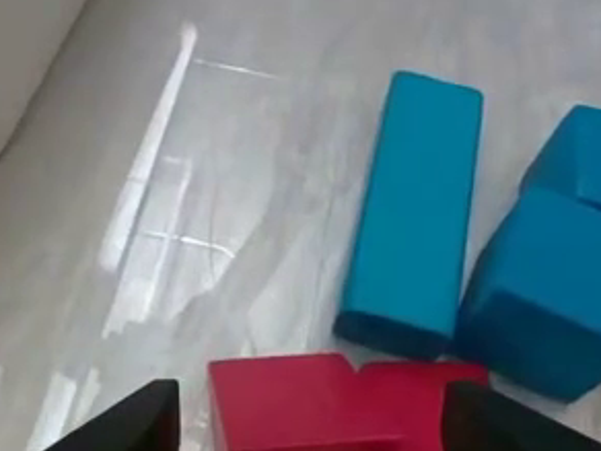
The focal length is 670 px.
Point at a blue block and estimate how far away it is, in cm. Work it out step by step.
Location: (396, 318)
Edge pixels: (363, 204), (466, 228)
Span in the image = sqrt((466 - 363)^2 + (228 - 204)^2) = 106 px
Actual span ≈ 2.4 cm
Distance = focal length * actual span / span in the image = 670 * 2.4 / 106 = 15.2 cm
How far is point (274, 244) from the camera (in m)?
0.167
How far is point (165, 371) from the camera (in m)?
0.148
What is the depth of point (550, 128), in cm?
19.4
